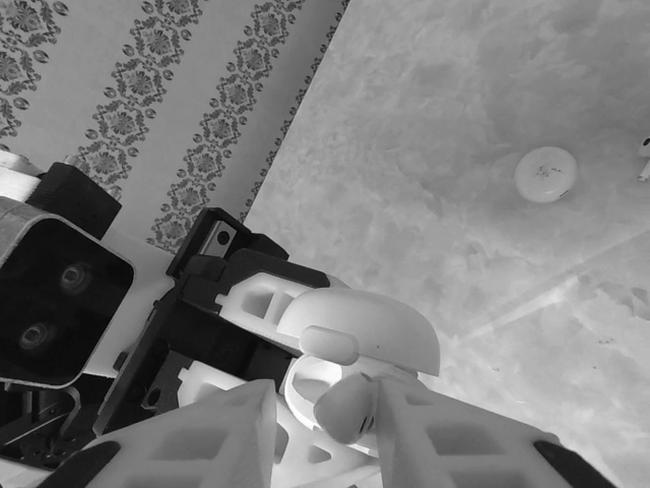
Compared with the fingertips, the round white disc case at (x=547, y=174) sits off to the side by 18.8 centimetres to the right.
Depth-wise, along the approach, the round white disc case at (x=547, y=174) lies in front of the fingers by 26.0 centimetres.
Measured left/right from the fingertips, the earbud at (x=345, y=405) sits 0.4 centimetres to the right.
